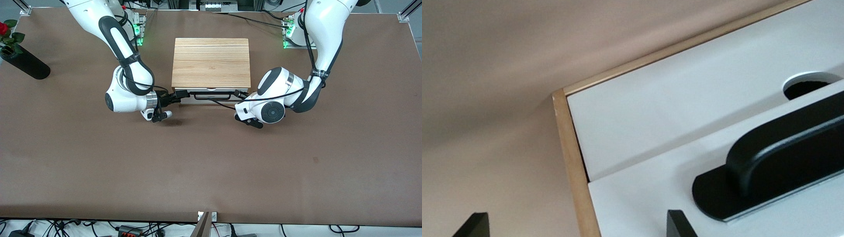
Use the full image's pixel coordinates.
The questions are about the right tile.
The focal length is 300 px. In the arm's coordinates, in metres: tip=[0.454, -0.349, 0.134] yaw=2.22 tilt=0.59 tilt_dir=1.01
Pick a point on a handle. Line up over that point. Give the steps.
Handle: at (782, 162)
Where the gripper would land: (550, 83)
Offset right in the picture ≈ 0.109 m
Offset up in the picture ≈ 0.026 m (as if seen from straight overhead; perspective puts the point's pixel below the landing spot)
Picture right, in the arm's axes = (cos(yaw), sin(yaw)) = (cos(2.22), sin(2.22)) = (-0.605, 0.797)
Picture up, in the arm's axes = (-sin(yaw), cos(yaw)) = (-0.797, -0.605)
Move = offset right * picture right + offset up * picture up = 0.109 * (-0.605, 0.797) + 0.026 * (-0.797, -0.605) = (-0.087, 0.071) m
Target = tip + move = (0.454, -0.349) + (-0.087, 0.071) = (0.367, -0.278) m
Distance to move = sqrt((-0.087)^2 + 0.071^2) = 0.112 m
Already lined up (within 0.02 m)? 0.112 >= 0.02, so no
